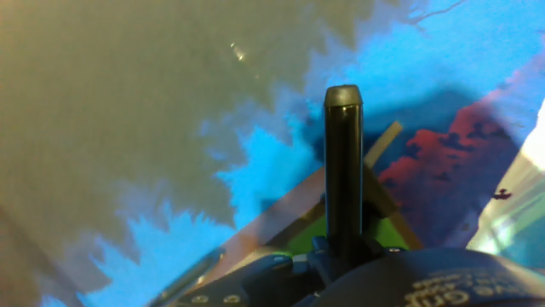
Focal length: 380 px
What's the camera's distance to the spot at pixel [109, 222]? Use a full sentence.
By my estimate, the spot at pixel [109, 222] is 34 centimeters from the camera.
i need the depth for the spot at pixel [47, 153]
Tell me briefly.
The depth of the spot at pixel [47, 153] is 32 centimeters.
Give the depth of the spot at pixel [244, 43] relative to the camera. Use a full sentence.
The spot at pixel [244, 43] lies at roughly 31 centimeters from the camera.
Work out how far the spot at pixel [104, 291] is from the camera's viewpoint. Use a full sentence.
The picture puts the spot at pixel [104, 291] at a depth of 35 centimeters.
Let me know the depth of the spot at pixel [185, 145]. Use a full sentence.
From where the picture was taken, the spot at pixel [185, 145] is about 33 centimeters away.
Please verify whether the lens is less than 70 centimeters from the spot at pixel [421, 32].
Yes
